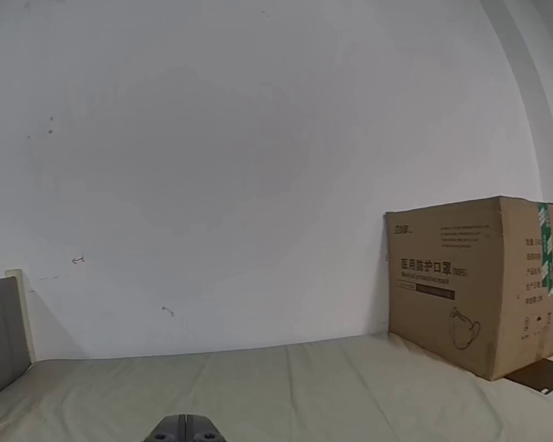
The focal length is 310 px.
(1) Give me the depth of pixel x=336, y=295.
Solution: Depth: 125.7 cm.
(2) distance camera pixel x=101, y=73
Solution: The camera is 109.5 cm from pixel x=101, y=73.
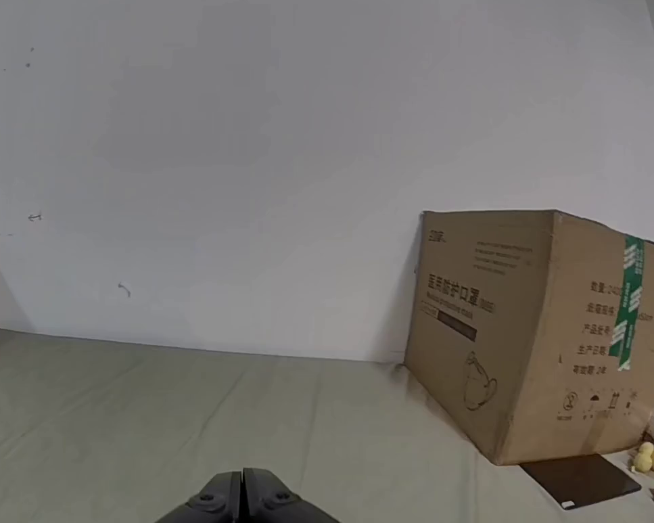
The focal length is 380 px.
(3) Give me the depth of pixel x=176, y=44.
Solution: Depth: 103.9 cm.
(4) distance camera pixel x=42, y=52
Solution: The camera is 95.0 cm from pixel x=42, y=52.
